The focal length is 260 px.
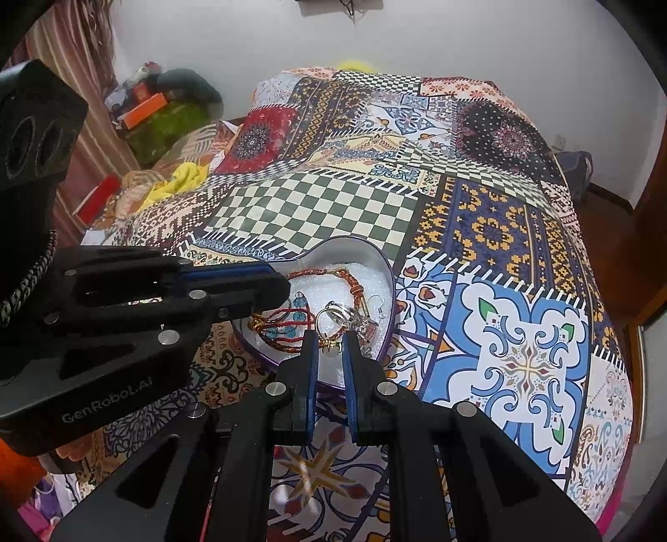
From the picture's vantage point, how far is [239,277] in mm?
115

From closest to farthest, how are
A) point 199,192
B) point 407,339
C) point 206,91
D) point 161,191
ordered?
point 407,339
point 199,192
point 161,191
point 206,91

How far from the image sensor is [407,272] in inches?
7.27

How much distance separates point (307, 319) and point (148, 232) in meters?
0.272

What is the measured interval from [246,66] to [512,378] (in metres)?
1.738

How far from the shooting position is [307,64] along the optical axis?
1.056m

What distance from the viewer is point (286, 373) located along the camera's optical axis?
3.49 inches

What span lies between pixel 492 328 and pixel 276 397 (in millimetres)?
148

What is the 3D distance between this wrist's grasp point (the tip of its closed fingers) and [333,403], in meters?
0.036

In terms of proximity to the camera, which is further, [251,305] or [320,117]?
[320,117]

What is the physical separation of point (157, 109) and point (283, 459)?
170.0 cm

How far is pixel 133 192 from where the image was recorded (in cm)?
73.1

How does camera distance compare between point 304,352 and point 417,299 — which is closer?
point 304,352

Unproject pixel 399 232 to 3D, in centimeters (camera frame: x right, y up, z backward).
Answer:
(6.2, 3.6, -20.6)

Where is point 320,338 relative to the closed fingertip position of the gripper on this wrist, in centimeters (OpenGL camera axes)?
(-0.3, 0.2, -0.8)

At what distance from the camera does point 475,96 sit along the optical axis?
43.7cm

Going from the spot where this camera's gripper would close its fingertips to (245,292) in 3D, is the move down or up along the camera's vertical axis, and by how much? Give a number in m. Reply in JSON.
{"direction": "up", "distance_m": 0.029}

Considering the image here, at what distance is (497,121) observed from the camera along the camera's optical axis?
402 mm

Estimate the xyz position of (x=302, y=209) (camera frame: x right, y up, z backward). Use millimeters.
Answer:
(-21, 62, -236)

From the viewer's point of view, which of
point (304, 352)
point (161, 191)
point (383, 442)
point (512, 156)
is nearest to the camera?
point (383, 442)

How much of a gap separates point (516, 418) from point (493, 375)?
0.108ft

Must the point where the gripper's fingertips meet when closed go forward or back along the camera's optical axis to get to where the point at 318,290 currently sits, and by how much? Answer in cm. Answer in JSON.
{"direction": "forward", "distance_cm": 2.6}

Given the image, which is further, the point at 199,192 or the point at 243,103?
the point at 243,103

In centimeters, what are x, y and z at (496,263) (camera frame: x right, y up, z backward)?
(13.9, 1.0, -17.5)

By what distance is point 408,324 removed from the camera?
0.160 meters

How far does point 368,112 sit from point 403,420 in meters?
0.552

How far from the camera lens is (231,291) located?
0.351 feet
